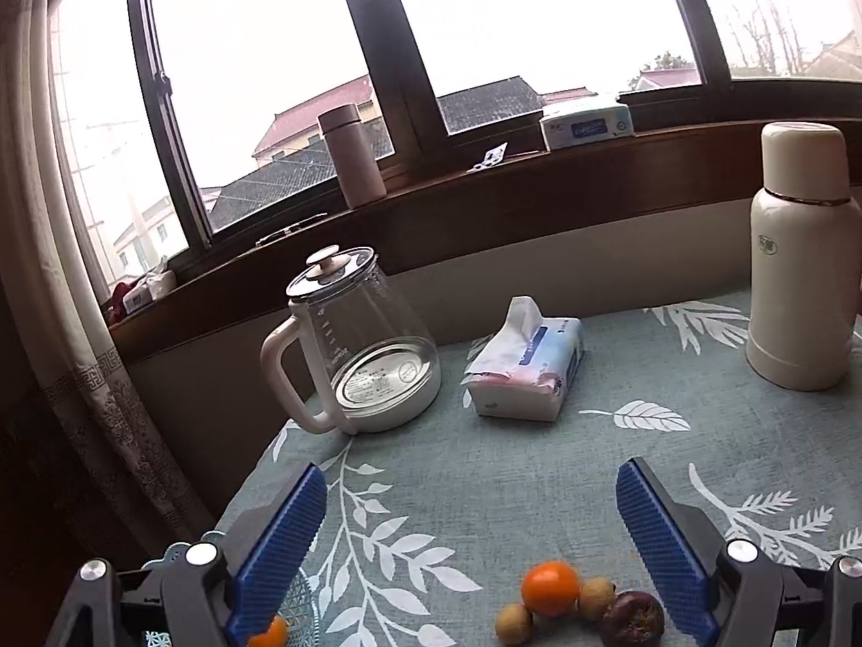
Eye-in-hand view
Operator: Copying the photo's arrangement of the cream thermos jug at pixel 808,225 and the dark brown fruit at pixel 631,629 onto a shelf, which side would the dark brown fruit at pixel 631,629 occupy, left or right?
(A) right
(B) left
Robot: B
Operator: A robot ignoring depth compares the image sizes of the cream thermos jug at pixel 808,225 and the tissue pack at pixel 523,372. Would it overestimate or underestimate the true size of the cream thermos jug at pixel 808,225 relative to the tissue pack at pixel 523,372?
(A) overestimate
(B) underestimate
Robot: A
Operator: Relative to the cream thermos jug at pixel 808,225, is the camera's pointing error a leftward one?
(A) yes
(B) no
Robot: A
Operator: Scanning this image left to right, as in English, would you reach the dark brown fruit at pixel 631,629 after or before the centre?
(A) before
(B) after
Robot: B
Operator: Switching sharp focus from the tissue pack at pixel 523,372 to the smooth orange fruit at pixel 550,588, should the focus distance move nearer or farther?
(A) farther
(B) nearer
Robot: B
